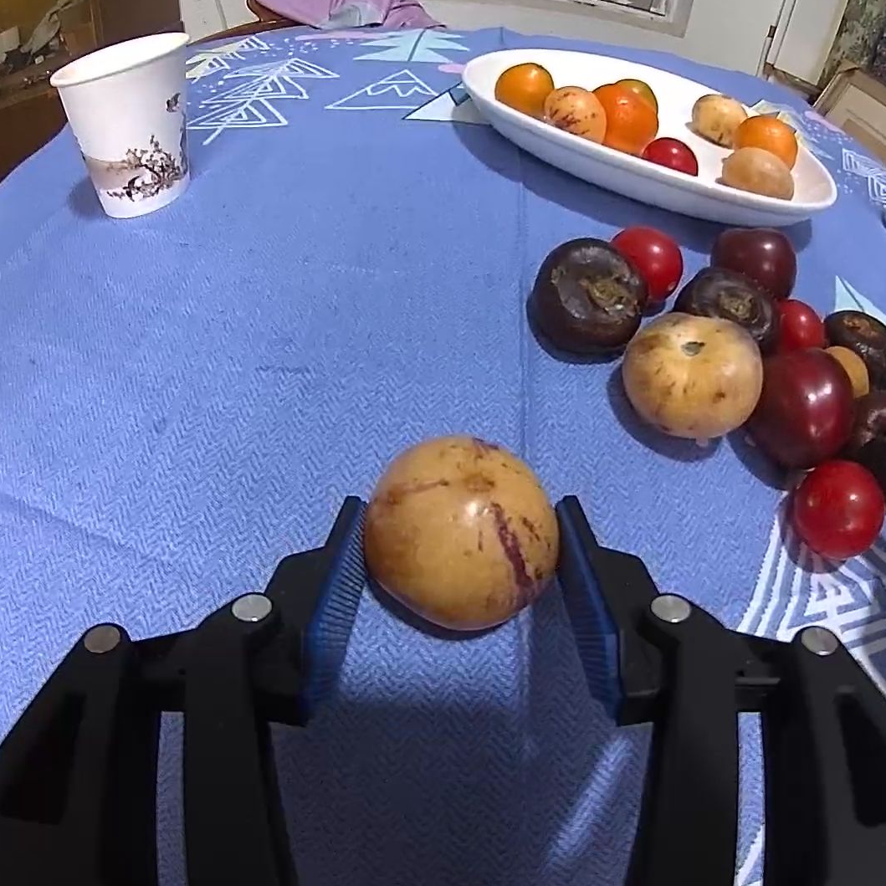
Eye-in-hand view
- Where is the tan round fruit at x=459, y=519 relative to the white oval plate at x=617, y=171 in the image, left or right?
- left
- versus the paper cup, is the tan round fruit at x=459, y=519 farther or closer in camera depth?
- closer
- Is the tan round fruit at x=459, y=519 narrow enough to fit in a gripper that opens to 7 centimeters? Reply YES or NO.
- YES
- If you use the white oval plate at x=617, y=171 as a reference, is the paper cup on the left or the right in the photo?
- left
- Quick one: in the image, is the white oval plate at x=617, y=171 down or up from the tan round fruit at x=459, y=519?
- up
